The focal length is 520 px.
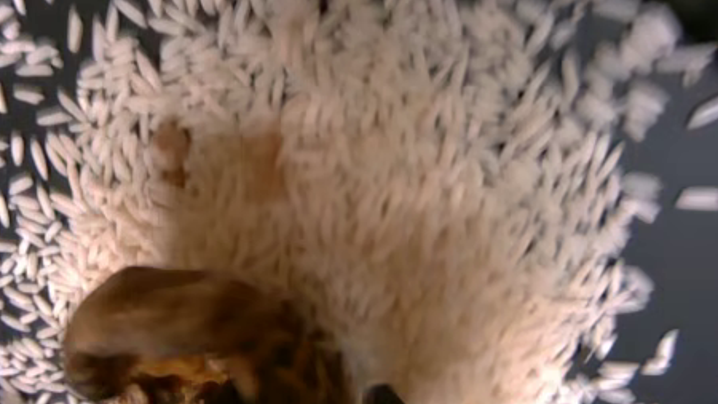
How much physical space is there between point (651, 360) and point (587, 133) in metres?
0.047

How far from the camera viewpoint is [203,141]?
9.3cm

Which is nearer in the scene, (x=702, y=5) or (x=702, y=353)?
(x=702, y=5)

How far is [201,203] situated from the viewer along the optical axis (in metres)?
0.097

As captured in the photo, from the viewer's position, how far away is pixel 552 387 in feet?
0.349

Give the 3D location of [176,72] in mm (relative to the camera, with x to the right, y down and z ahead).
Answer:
(-32, -23, 88)

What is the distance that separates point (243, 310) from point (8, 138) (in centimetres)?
5.9

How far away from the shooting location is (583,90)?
0.084m

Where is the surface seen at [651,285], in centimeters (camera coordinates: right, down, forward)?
(5.1, 1.5, 9.6)

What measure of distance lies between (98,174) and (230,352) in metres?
0.044

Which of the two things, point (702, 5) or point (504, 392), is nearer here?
point (702, 5)

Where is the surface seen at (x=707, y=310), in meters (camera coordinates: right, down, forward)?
(0.061, 0.019, 0.097)

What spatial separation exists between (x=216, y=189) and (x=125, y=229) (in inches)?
0.89

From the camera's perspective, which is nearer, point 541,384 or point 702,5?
point 702,5

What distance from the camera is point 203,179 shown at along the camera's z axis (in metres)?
0.096

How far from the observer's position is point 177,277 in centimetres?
9.4

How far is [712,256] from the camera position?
0.093 meters

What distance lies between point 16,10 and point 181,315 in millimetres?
61

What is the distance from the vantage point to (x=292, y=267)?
10.1 cm

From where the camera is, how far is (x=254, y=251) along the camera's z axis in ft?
0.329

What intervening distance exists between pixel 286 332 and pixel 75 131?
0.181ft
